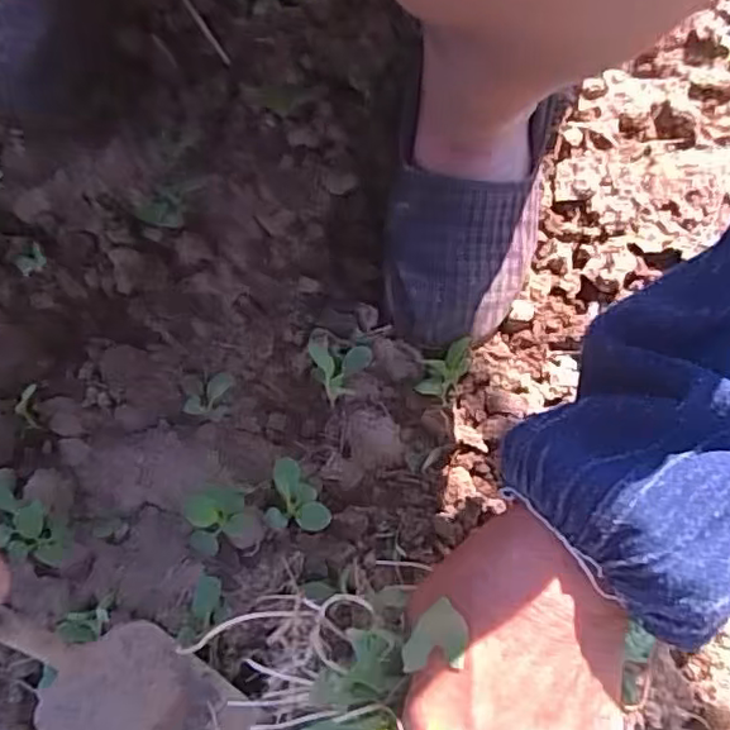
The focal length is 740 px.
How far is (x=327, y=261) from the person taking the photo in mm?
478

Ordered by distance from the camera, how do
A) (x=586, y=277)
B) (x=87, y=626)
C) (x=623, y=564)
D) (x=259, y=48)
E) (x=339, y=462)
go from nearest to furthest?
(x=623, y=564) < (x=87, y=626) < (x=339, y=462) < (x=586, y=277) < (x=259, y=48)

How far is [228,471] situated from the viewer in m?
0.434

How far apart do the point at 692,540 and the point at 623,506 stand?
0.023 m

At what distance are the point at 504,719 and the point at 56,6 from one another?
54.2 centimetres

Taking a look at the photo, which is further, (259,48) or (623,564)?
(259,48)

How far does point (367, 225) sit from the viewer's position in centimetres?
49.0

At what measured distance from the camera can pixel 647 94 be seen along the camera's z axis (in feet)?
1.675

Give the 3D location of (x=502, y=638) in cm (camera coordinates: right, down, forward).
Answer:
(4.6, 9.2, 24.0)

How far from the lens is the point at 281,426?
459mm

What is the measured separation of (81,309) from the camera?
0.489 meters

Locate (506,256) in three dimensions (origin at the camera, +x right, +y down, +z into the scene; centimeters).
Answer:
(8.9, -6.7, 46.9)

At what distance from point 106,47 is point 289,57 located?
0.134m

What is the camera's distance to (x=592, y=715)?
24.8 centimetres

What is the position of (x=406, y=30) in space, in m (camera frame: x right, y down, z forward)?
(0.029, -0.229, 0.530)

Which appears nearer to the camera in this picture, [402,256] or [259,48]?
[402,256]

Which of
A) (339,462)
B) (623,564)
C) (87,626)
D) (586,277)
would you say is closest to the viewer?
(623,564)

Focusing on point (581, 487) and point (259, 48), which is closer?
point (581, 487)

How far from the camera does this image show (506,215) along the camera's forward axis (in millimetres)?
470

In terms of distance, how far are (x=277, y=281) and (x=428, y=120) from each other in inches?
5.33

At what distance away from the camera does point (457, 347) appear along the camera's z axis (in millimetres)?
447

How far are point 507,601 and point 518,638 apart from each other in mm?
12

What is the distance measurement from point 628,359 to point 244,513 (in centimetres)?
23.7
